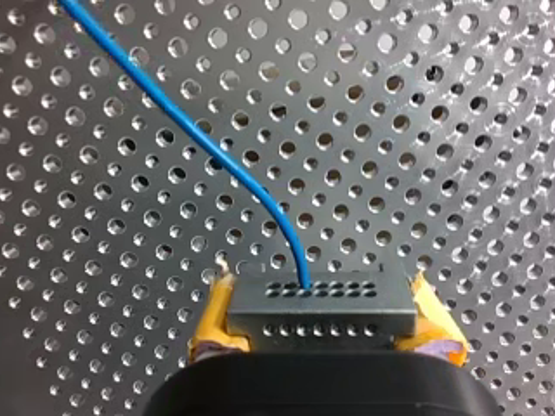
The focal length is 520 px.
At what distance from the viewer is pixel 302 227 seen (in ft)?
0.941

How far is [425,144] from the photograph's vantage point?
271mm

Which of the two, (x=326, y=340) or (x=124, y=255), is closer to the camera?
(x=326, y=340)

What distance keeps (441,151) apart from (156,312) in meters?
0.184

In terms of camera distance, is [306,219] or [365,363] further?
[306,219]

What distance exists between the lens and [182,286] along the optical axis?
0.299m

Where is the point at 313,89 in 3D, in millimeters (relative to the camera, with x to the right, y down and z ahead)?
(18, -60, 265)

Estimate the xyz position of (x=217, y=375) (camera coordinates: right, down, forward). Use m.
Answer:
(-0.010, 0.028, 0.087)

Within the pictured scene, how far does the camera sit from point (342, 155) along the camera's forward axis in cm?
27.8

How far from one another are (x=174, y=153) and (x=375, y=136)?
0.105 metres

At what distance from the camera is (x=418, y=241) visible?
0.287 meters

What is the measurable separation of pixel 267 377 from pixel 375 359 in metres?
0.019

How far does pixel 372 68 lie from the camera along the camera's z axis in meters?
0.266

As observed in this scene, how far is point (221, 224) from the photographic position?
288 millimetres

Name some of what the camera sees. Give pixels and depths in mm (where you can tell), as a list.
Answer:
- cable [195,130]
- connector [323,309]: 120 mm
- tabletop [505,174]: 274 mm

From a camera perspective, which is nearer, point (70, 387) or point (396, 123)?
point (396, 123)

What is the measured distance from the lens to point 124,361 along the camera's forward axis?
316mm

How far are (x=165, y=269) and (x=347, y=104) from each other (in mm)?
135
